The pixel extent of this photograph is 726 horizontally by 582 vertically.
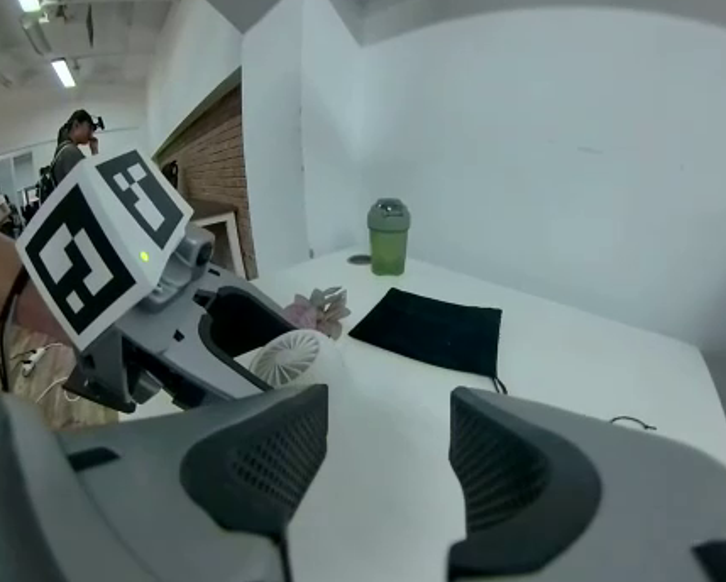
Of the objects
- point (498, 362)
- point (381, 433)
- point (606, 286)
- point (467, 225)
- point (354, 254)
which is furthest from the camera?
point (354, 254)

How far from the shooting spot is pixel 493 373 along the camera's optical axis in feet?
0.899

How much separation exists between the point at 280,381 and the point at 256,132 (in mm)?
819

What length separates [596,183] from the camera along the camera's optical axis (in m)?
0.320

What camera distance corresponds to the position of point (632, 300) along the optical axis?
0.339m

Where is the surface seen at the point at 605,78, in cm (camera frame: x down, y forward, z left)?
(-35.5, 22.9, -40.4)

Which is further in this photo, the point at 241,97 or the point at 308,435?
the point at 241,97

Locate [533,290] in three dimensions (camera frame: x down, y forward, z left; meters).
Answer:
(0.005, 0.480, -0.366)

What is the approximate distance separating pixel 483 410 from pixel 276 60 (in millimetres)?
841

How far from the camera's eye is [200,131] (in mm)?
1655

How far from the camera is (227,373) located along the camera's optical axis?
0.134 meters

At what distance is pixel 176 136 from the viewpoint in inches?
84.36

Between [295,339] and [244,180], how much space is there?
1.419 m

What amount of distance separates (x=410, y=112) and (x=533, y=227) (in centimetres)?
39.4

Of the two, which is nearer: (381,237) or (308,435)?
(308,435)

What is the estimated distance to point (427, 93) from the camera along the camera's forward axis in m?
0.470

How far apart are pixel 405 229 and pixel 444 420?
1.157 feet

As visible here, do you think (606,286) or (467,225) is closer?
(606,286)

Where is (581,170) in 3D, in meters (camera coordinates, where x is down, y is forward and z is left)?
(-0.212, 0.330, -0.390)

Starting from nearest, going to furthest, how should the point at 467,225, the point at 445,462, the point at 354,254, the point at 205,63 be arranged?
the point at 445,462 → the point at 467,225 → the point at 354,254 → the point at 205,63

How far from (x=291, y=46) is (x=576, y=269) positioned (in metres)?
0.836

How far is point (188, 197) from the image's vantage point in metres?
2.407

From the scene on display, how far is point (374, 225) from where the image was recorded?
483mm
